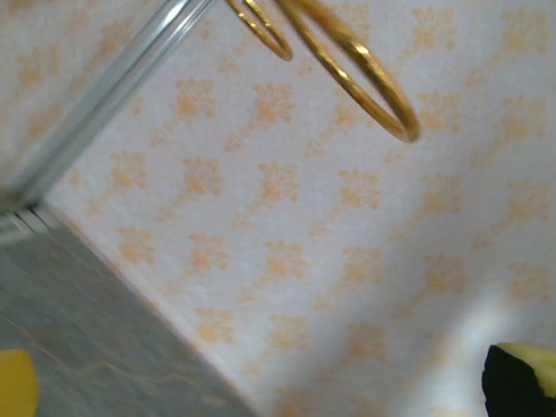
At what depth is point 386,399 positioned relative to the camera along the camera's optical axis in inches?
21.90

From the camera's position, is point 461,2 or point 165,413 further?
point 461,2

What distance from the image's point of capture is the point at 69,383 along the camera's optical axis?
36.7 cm

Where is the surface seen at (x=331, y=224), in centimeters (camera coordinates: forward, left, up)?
(53.7, -6.3, -2.0)

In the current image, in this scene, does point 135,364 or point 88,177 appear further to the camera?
point 88,177

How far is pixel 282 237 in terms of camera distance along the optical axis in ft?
1.786

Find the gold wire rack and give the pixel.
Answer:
(353, 56)

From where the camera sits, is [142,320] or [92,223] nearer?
[142,320]

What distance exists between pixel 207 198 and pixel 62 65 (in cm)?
21.7

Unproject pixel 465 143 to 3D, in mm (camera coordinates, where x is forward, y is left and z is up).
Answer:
(512, -212, 74)

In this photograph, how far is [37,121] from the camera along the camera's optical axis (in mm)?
476

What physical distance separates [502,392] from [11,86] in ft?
1.477

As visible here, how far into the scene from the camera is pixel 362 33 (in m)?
0.505

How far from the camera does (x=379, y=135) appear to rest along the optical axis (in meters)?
0.520

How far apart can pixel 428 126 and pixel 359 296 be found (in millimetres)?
215

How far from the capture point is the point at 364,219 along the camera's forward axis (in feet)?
1.749

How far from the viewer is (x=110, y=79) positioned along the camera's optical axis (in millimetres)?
507

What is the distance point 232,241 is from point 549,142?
37.8 cm
